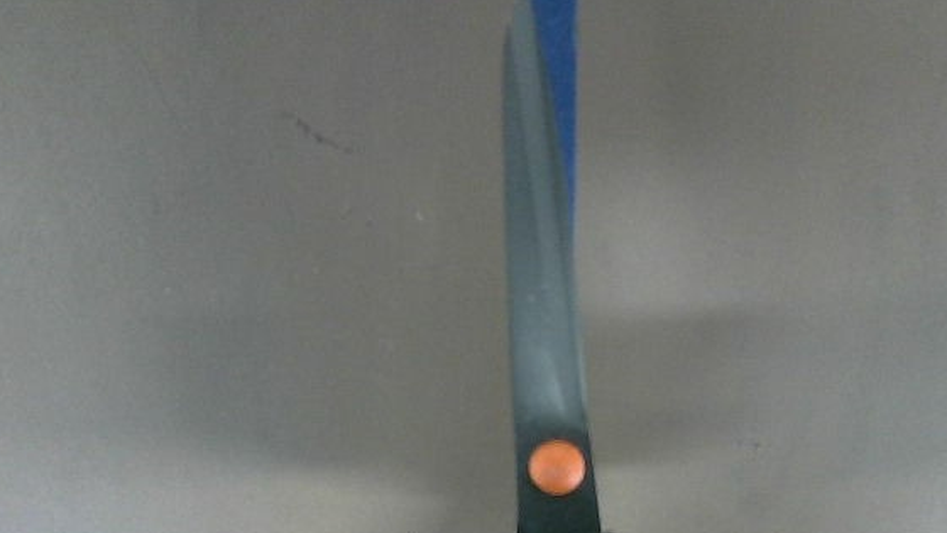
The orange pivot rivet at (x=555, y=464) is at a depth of 5.5 in.
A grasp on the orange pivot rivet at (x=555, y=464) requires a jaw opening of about 0.4 in.
